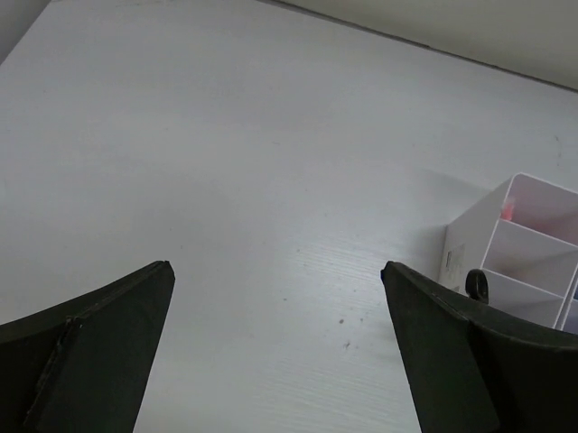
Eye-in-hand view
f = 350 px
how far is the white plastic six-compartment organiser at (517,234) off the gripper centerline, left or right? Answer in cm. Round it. right 26
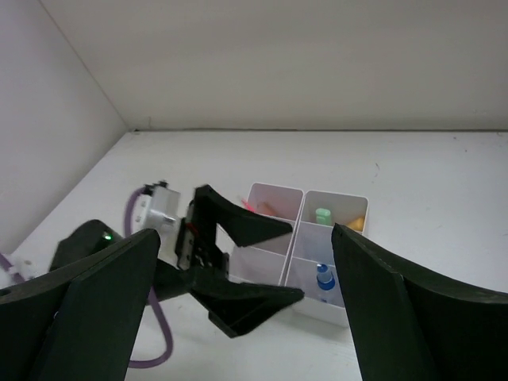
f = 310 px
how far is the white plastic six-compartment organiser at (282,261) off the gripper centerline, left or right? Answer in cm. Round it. right 5
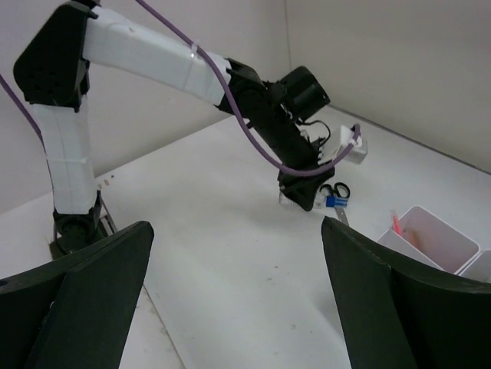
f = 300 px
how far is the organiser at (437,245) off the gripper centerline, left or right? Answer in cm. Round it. right 27
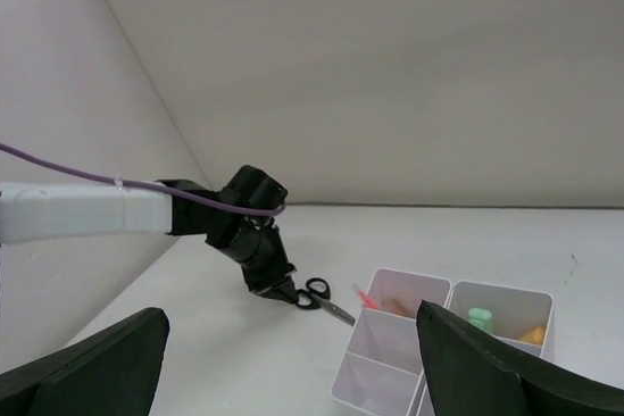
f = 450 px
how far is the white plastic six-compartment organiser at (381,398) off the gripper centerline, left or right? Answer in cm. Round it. right 9
